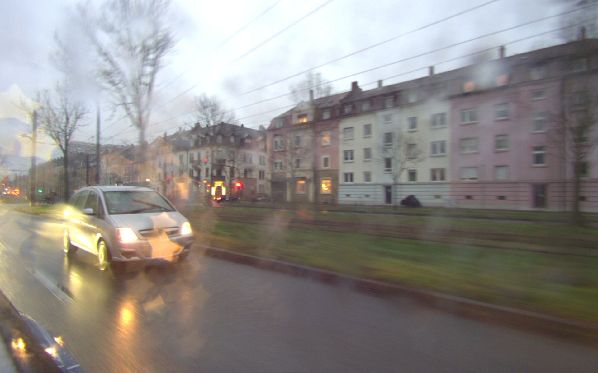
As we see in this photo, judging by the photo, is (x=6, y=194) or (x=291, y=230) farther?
(x=6, y=194)

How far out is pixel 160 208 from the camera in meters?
7.12

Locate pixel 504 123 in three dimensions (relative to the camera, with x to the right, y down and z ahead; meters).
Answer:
(21.13, -6.10, 31.29)

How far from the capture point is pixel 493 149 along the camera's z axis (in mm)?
31826

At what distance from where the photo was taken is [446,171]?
3481 cm

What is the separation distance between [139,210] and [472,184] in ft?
113

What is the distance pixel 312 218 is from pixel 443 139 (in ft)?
84.4

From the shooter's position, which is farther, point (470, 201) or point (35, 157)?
point (470, 201)

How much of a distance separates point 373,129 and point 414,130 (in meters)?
5.47

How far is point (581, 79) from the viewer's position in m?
3.91

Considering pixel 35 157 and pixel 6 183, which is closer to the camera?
pixel 35 157

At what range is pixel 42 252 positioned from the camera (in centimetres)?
755

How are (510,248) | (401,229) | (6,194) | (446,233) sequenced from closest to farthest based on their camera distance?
1. (510,248)
2. (446,233)
3. (401,229)
4. (6,194)

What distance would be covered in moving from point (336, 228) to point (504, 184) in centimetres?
2778

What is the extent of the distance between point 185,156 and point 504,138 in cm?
6250

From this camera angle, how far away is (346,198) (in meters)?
43.4

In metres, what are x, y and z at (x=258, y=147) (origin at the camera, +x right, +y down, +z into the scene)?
(-8.43, -8.81, 73.18)

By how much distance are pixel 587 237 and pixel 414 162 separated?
95.6 feet

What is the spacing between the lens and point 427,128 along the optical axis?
36.3 meters

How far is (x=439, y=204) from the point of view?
3510cm

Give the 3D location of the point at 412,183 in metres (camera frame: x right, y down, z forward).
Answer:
(14.13, -0.19, 37.21)

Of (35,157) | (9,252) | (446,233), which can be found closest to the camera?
(9,252)

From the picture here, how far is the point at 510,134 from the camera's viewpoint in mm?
30929
